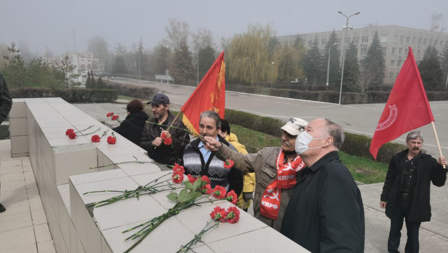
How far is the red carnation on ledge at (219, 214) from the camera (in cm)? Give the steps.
Edge pixels: (209, 213), (227, 213)
Actual size ~ 9.1 cm
Size in the image = 227 - 209 = 18 px
Focal length ~ 340 px
Depth = focal length * actual size / size in the image = 340 * 9.1 / 18 = 171.9 cm
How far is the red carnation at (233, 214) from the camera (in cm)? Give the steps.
Edge pixels: (233, 206), (233, 223)
Actual size ~ 9.1 cm
Size in the image = 223 - 206 = 17 px
Depth = focal length * actual size / size in the image = 340 * 9.1 / 17 = 182.0 cm
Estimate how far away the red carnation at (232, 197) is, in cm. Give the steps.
Edge pixels: (226, 194), (237, 200)
Actual size ~ 8.1 cm
Size in the image = sqrt((237 - 226)**2 + (200 - 194)**2) = 13 px
Depth = focal length * actual size / size in the image = 340 * 8.1 / 13 = 211.8 cm
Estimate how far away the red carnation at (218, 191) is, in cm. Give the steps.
Edge pixels: (212, 190), (226, 194)
Actual size ~ 8.8 cm
Size in the image = sqrt((226 - 212)**2 + (194 - 190)**2) = 15 px
Depth = focal length * actual size / size in the image = 340 * 8.8 / 15 = 199.5 cm
